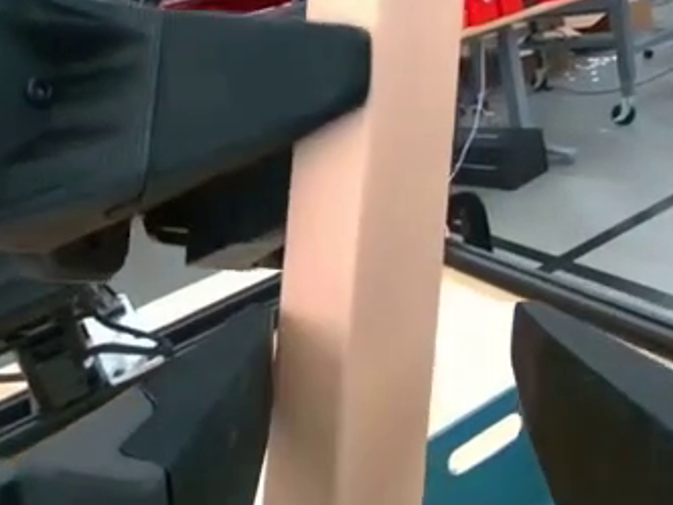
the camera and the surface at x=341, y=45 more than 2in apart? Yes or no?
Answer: Yes.
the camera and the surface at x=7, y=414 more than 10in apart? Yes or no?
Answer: Yes.
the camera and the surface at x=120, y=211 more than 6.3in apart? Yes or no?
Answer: No.
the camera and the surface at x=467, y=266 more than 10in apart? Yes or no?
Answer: Yes.
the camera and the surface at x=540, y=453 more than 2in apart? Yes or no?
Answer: Yes.
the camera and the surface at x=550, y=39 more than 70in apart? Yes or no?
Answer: Yes.
